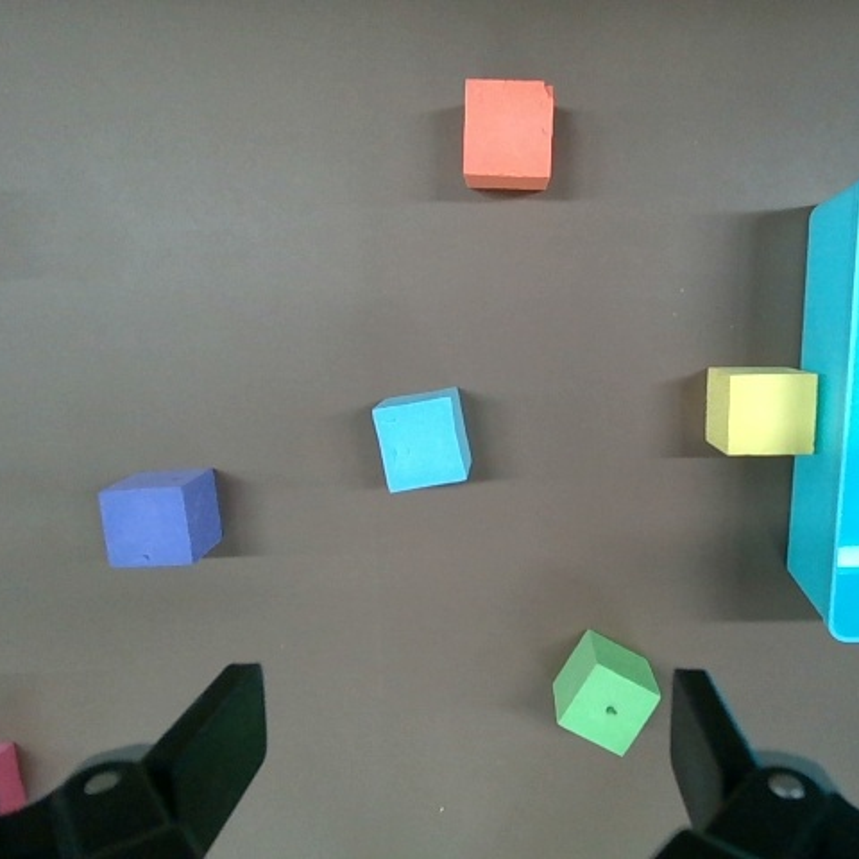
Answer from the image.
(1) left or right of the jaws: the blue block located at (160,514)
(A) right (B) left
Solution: B
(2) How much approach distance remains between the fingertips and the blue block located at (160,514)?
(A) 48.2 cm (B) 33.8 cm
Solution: B
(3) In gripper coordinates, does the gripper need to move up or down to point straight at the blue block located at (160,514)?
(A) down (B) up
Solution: A
